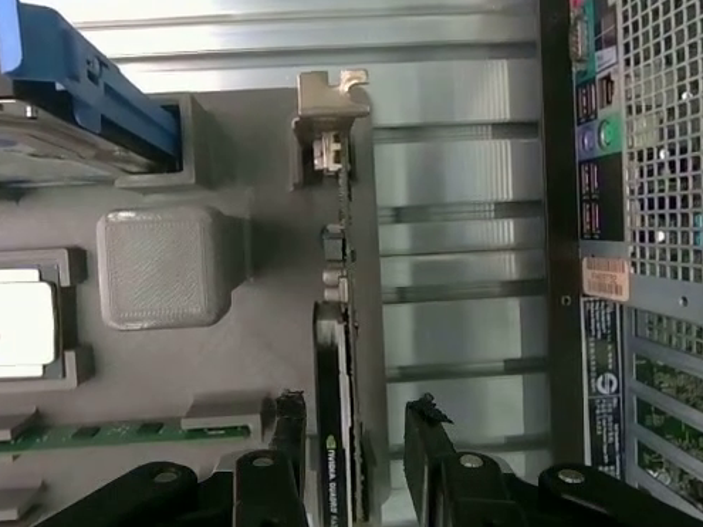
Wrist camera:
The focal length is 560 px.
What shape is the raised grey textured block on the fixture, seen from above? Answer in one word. Square
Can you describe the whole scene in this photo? A robot gripper with black fingers is positioned over a grey fixture holding computer parts, including a graphics card standing on edge, a green circuit board stick and a drive in a blue bracket. The fixture sits on a ridged metal surface. On the right is a computer case with ports and a metal mesh panel.
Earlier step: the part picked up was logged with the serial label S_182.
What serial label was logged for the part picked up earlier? The part was logged with the serial label S_182.
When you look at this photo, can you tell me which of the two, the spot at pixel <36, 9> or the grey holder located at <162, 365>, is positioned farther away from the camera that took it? the grey holder located at <162, 365>
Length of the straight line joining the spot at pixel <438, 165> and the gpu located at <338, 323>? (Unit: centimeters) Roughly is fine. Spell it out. twelve centimetres
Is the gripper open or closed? The gripper is open.
